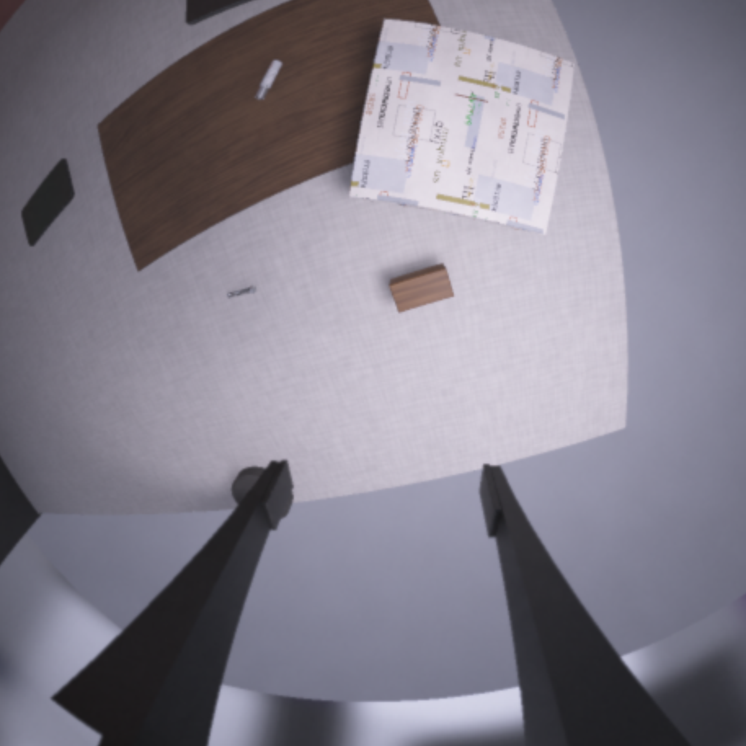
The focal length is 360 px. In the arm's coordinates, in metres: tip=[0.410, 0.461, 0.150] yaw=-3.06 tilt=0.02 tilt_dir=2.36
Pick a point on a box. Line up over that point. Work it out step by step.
Box: at (462, 126)
Spot straight below the gripper: (401, 307)
Gap right in the picture ≈ 0.049 m
Gap up in the picture ≈ 0.161 m
Picture right, in the arm's axes = (cos(yaw), sin(yaw)) = (cos(-3.06), sin(-3.06)) = (-0.997, -0.082)
Picture up, in the arm's axes = (-sin(yaw), cos(yaw)) = (0.082, -0.997)
Move = gap right · picture right + gap up · picture up = 0.049 · (-0.997, -0.082) + 0.161 · (0.082, -0.997) = (-0.036, -0.165) m
Goal = tip + move = (0.410, 0.461) + (-0.036, -0.165) = (0.374, 0.296) m
Length of the move = √((-0.036)² + (-0.165)²) = 0.169 m
Already lined up (within 0.02 m)? 0.169 ≥ 0.02, so no
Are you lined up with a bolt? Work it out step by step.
Bolt: at (242, 291)
Spot straight below the gripper: (401, 307)
Gap right in the picture ≈ -0.170 m
Gap up in the picture ≈ 0.015 m
Picture right, in the arm's axes = (cos(yaw), sin(yaw)) = (cos(-3.06), sin(-3.06)) = (-0.997, -0.082)
Picture up, in the arm's axes = (-sin(yaw), cos(yaw)) = (0.082, -0.997)
Move = gap right · picture right + gap up · picture up = -0.170 · (-0.997, -0.082) + 0.015 · (0.082, -0.997) = (0.171, -0.001) m
Goal = tip + move = (0.410, 0.461) + (0.171, -0.001) = (0.581, 0.460) m
Length of the move = √(0.171² + (-0.001)²) = 0.171 m
Lined up (within 0.02 m)? 0.171 ≥ 0.02, so no
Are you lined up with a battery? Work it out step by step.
Battery: at (268, 79)
Spot straight below the gripper: (401, 307)
Gap right in the picture ≈ -0.132 m
Gap up in the picture ≈ 0.239 m
Picture right, in the arm's axes = (cos(yaw), sin(yaw)) = (cos(-3.06), sin(-3.06)) = (-0.997, -0.082)
Picture up, in the arm's axes = (-sin(yaw), cos(yaw)) = (0.082, -0.997)
Move = gap right · picture right + gap up · picture up = -0.132 · (-0.997, -0.082) + 0.239 · (0.082, -0.997) = (0.151, -0.227) m
Goal = tip + move = (0.410, 0.461) + (0.151, -0.227) = (0.561, 0.234) m
Length of the move = √(0.151² + (-0.227)²) = 0.273 m
Lined up (within 0.02 m)? 0.273 ≥ 0.02, so no
